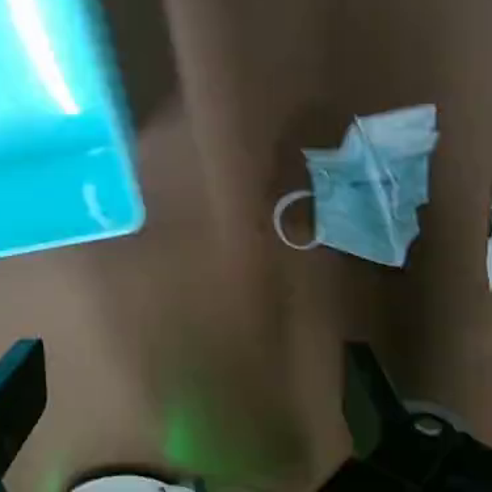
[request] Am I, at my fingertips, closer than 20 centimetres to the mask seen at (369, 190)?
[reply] Nope.
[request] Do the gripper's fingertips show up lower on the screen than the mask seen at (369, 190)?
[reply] Yep.
